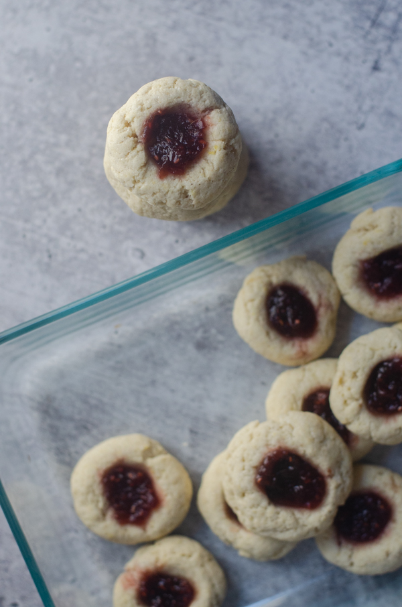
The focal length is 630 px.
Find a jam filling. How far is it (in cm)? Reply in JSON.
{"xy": [174, 140], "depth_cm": 22.9}
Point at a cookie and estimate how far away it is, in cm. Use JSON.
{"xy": [175, 151], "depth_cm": 22.9}
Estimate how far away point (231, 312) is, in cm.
29.9
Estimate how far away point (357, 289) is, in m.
0.283
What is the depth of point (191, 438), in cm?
30.3
